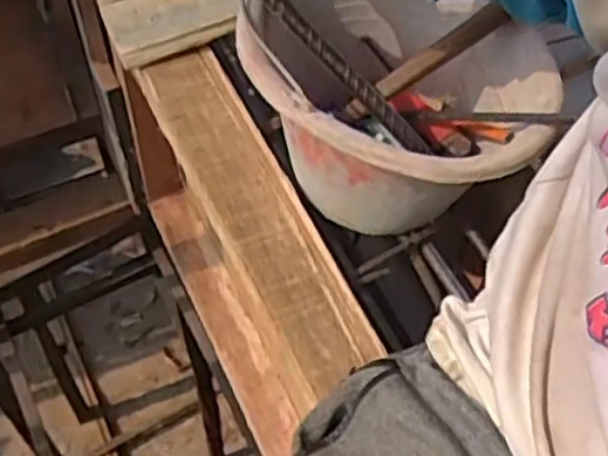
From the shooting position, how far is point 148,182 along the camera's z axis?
116.0 cm

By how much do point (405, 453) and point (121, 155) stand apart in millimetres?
735

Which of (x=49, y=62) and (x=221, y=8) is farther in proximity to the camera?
(x=49, y=62)

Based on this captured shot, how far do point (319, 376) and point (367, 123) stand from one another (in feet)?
0.734

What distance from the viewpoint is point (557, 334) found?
42.4cm

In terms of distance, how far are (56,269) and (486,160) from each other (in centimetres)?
206.7

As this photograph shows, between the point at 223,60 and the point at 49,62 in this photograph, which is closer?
the point at 223,60

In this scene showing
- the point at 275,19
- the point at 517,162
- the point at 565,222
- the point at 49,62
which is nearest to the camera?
the point at 565,222

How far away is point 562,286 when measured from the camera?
42.0 centimetres

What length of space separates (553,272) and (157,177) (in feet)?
2.651

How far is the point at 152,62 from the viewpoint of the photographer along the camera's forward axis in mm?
804

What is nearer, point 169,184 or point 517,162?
point 517,162

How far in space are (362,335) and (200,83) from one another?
1.003ft

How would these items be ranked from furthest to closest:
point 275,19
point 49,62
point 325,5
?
point 49,62, point 325,5, point 275,19

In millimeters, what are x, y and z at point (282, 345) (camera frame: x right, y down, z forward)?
(-16, 92, 656)

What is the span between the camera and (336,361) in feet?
2.110

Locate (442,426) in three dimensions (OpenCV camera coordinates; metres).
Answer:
(0.082, 0.117, 0.488)

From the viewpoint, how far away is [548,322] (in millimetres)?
428

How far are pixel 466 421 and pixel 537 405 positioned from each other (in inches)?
2.44

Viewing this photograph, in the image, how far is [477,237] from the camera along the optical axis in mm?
773

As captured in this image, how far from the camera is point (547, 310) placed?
0.429 meters

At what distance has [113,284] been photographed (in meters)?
2.611

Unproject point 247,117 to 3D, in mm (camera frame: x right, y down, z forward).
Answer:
(-52, -103, 769)
